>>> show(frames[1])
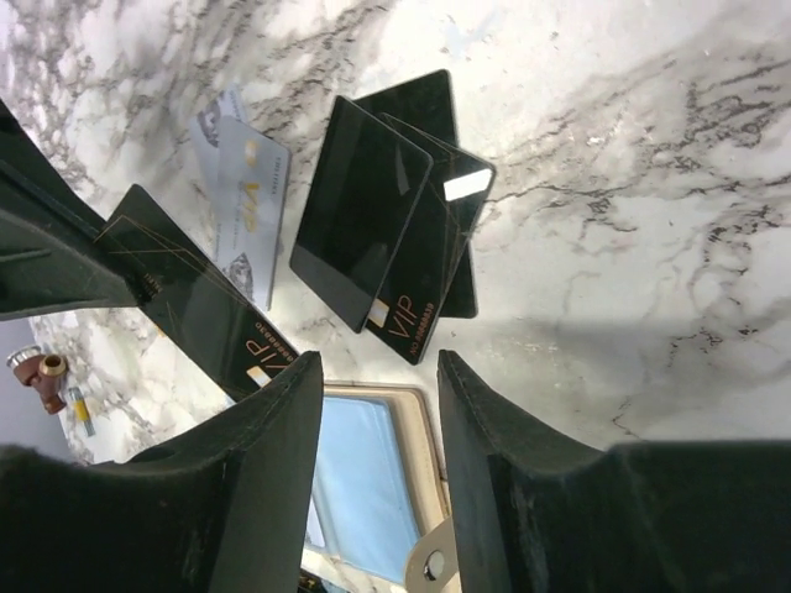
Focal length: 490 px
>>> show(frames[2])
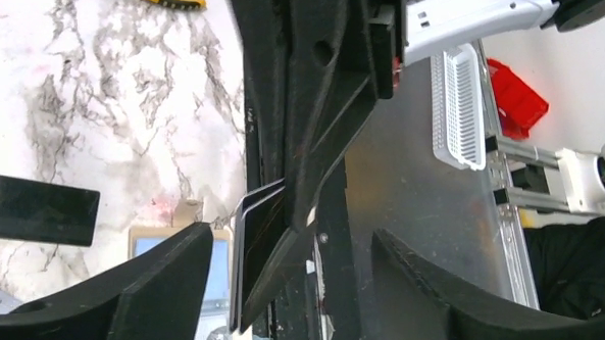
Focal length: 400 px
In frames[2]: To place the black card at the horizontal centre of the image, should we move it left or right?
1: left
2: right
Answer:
2
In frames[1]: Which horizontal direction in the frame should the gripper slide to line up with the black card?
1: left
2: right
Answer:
1
